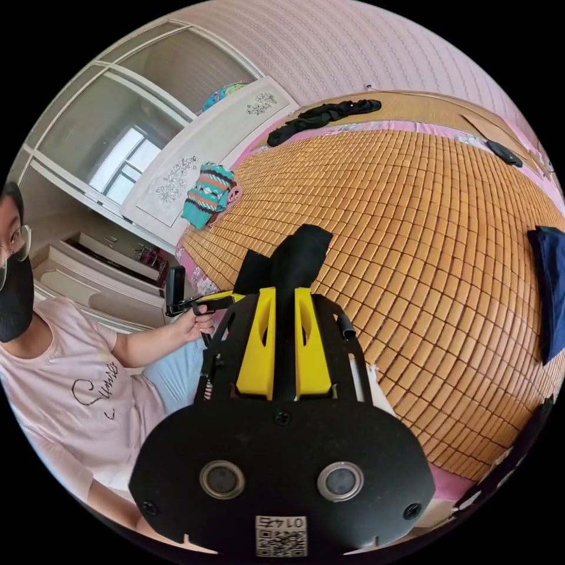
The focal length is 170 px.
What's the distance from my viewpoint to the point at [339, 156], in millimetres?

481

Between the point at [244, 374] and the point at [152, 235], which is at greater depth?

point at [152, 235]

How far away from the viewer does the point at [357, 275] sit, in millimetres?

317

